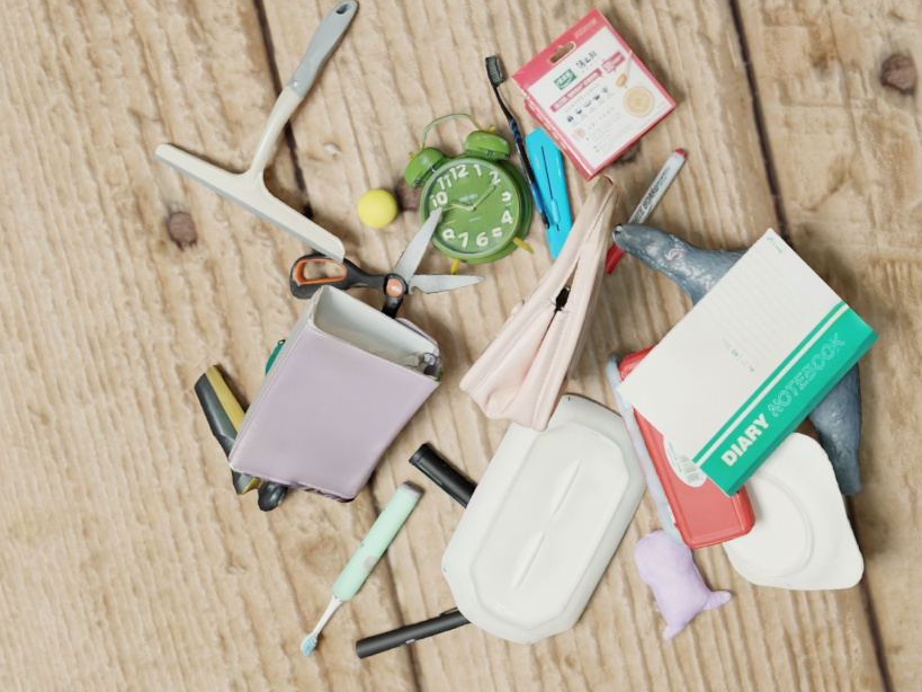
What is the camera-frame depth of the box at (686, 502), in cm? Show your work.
Edge pixels: (617, 357), (724, 542)
True span parallel to the image plane ≈ 21.3 cm
Span in the image = √((724 - 617)² + (542 - 357)²) = 214 px
Focal length ≈ 1030 px
Distance = focal length · true span / span in the image = 1030 · 21.3 / 214 = 102.5 cm
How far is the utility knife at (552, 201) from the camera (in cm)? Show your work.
Edge pixels: (532, 131), (559, 254)
True span parallel to the image plane ≈ 13.0 cm
Span in the image = √((559 - 532)² + (254 - 131)²) = 126 px
Distance = focal length · true span / span in the image = 1030 · 13.0 / 126 = 106.3 cm
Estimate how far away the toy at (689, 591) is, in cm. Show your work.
Edge pixels: (644, 535), (696, 615)
True span parallel to the image plane ≈ 10.0 cm
Span in the image = √((696 - 644)² + (615 - 535)²) = 95 px
Distance = focal length · true span / span in the image = 1030 · 10.0 / 95 = 108.4 cm
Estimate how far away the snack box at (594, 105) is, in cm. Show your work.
Edge pixels: (550, 43), (633, 145)
True span parallel to the image plane ≈ 13.1 cm
Span in the image = √((633 - 550)² + (145 - 43)²) = 132 px
Distance = focal length · true span / span in the image = 1030 · 13.1 / 132 = 102.2 cm
